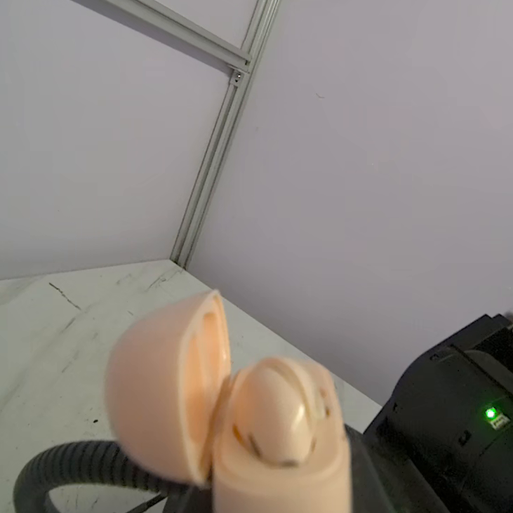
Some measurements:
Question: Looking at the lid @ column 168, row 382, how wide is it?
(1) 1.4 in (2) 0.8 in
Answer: 2

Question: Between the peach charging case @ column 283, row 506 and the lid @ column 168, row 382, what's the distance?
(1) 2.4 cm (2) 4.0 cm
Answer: 1

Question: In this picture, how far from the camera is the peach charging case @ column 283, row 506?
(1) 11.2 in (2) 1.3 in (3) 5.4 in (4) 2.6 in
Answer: 4

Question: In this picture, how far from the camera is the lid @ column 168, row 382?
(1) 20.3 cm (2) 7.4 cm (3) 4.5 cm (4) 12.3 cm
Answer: 2

